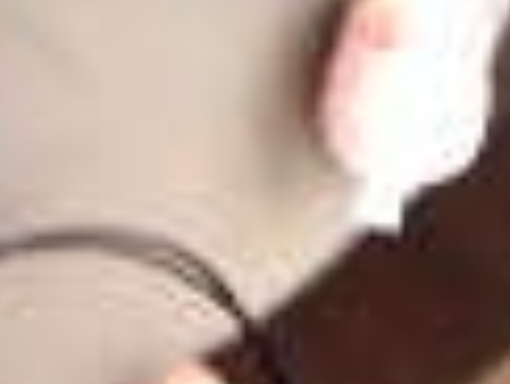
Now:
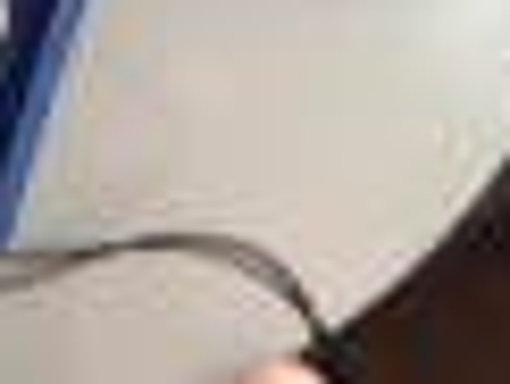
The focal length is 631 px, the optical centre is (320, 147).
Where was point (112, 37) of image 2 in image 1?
out of view
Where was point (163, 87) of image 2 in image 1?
[54, 81]
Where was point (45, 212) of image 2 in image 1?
out of view
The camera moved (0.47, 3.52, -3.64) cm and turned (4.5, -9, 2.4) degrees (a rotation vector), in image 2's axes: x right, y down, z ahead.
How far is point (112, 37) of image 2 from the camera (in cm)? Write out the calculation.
Match in image 1: out of view, so can't triangulate
Depth by eye ~ 39.1 cm
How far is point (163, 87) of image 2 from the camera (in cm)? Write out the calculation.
Match in image 1: (54, 81)
Lens distortion: too large to triangulate
Depth by eye ~ 41.4 cm
